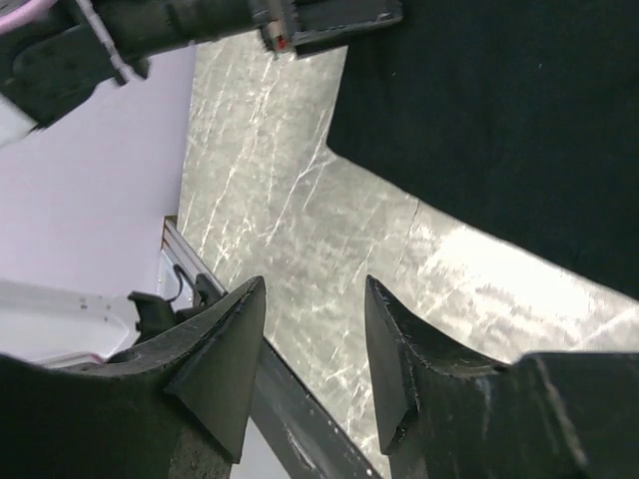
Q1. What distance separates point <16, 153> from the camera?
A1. 58.9 cm

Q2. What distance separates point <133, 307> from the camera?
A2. 49.1 cm

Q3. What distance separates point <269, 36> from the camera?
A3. 26.7 cm

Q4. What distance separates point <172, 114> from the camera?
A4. 70.1 cm

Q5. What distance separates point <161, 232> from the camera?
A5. 78.9 cm

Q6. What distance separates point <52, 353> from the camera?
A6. 42.0 cm

